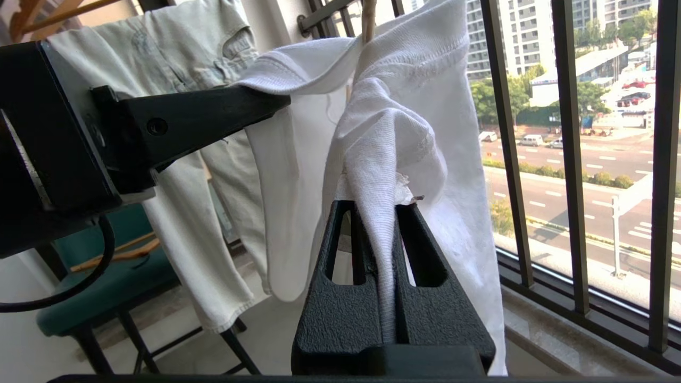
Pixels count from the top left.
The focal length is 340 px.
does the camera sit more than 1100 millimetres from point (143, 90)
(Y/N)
N.
